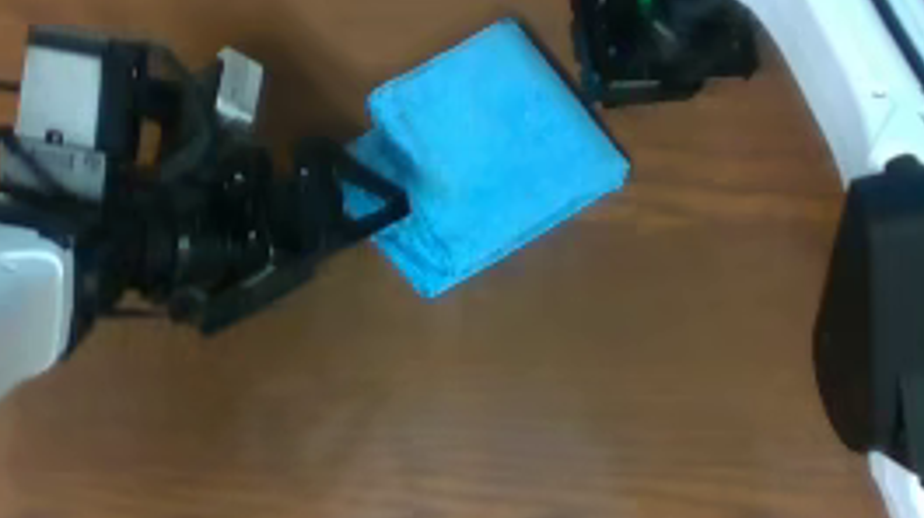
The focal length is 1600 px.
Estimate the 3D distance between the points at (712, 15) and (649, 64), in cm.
6.5
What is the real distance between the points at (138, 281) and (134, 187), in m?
0.046
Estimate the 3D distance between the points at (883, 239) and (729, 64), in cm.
33.2
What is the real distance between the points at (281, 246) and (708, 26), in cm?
25.9
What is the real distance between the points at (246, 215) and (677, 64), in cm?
25.9
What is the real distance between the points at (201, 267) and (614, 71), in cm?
25.6
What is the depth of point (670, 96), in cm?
91.2
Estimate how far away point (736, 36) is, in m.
0.905
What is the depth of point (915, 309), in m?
0.602
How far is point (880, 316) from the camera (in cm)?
60.2
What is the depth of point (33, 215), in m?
0.682
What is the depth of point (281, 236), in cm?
79.2
